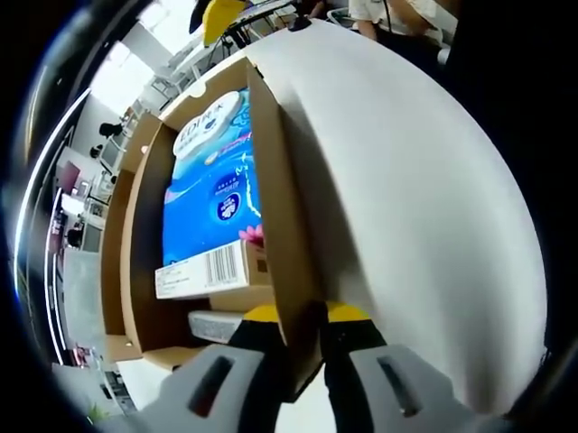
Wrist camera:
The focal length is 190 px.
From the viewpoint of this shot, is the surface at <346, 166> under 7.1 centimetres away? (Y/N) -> N
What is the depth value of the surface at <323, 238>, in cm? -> 15.8
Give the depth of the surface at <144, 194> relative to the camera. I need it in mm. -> 158
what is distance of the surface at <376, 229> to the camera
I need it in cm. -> 14.5
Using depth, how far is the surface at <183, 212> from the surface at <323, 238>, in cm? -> 12.7
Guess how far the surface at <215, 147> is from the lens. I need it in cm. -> 16.1
